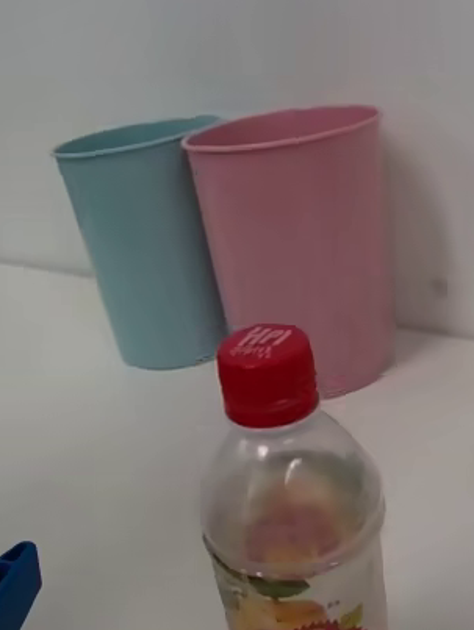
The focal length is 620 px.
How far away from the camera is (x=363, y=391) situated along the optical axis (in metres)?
0.532

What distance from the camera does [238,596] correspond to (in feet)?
0.675

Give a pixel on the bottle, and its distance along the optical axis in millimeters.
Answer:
(298, 565), 192 millimeters

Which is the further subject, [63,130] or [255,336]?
[63,130]

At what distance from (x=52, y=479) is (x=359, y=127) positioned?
1.186 ft

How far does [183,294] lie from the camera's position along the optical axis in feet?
1.949

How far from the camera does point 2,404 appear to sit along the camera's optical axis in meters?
0.628

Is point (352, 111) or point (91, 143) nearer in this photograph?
point (352, 111)

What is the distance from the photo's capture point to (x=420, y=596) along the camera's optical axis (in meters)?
0.330

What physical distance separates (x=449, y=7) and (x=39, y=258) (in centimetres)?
72.4

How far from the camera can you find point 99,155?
54.3 centimetres

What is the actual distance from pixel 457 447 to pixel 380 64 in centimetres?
32.4

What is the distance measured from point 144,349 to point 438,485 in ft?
1.074

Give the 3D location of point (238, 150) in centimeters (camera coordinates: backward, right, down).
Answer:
(-45.2, 0.2, -11.5)

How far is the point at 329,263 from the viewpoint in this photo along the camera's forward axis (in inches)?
19.10

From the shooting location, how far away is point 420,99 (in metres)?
0.525

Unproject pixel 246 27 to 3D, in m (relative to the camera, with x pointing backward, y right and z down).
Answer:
(-0.597, 0.009, -0.265)
